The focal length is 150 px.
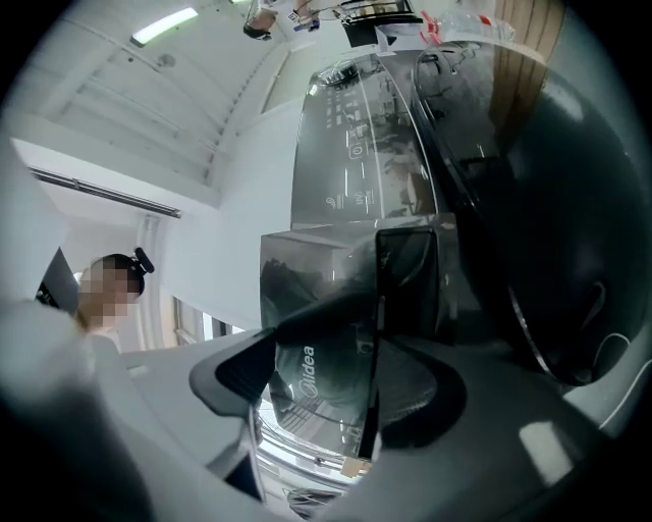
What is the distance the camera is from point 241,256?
1.233m

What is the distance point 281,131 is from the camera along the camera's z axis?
1.263m

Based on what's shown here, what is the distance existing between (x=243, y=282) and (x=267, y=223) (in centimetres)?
53.1

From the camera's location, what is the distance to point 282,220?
1.109m

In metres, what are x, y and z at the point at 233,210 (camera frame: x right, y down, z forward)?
(-0.874, -0.435, 1.342)

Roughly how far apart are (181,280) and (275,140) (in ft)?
7.061

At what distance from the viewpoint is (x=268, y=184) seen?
1213 mm

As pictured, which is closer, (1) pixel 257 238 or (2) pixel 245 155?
(1) pixel 257 238

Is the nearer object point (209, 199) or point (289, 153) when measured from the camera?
point (289, 153)

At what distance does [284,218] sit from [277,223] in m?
0.072

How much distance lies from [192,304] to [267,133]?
2189 mm

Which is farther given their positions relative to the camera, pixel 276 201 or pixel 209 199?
pixel 209 199

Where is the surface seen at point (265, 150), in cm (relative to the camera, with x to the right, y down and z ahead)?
(-57.8, -103.8, 129.9)

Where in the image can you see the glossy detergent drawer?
(315, 306)

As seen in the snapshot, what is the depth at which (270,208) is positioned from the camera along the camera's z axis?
3.830 feet

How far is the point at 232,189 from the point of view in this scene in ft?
4.588

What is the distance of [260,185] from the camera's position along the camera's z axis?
1.248m

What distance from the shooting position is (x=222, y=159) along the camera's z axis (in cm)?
146.6
